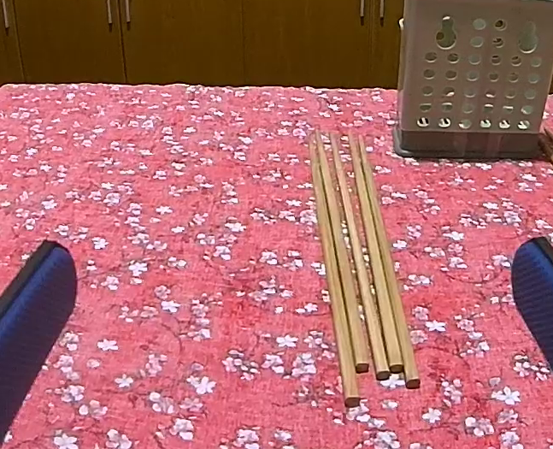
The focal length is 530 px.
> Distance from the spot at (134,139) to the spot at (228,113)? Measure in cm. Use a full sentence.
The distance from the spot at (228,113) to the spot at (134,139) is 9.9 cm.
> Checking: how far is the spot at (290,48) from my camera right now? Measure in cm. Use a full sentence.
The estimated depth of the spot at (290,48) from the camera is 150.4 cm.
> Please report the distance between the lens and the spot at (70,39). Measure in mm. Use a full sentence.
The spot at (70,39) lies at roughly 1497 mm from the camera.
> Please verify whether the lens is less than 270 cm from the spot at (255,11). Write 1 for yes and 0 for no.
1
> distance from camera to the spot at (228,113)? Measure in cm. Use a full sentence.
The range from the camera to the spot at (228,113) is 50.9 cm.
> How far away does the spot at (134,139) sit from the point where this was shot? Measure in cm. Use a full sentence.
The distance from the camera to the spot at (134,139) is 46.6 cm.
